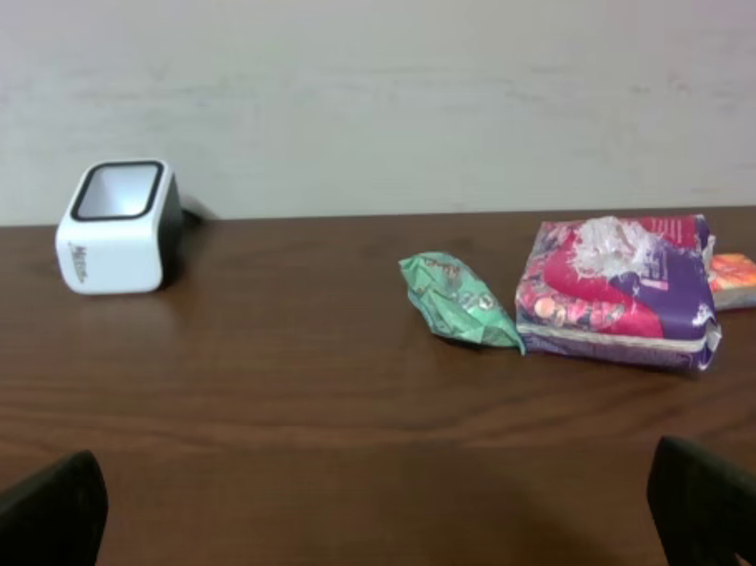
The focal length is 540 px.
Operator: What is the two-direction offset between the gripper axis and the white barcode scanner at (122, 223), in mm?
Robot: 208 mm to the left, 61 mm down
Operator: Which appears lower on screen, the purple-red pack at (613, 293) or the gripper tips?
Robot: the gripper tips
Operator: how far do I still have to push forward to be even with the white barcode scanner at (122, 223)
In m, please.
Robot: 0.36 m
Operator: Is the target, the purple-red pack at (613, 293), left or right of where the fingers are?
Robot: right
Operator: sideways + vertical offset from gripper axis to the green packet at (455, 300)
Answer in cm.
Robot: 6 cm to the right, 9 cm down
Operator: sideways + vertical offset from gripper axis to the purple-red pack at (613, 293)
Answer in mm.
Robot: 163 mm to the right, 76 mm down
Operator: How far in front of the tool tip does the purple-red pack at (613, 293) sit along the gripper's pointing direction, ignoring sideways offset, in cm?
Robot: 26 cm
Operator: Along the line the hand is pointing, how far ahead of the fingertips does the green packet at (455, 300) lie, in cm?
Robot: 29 cm
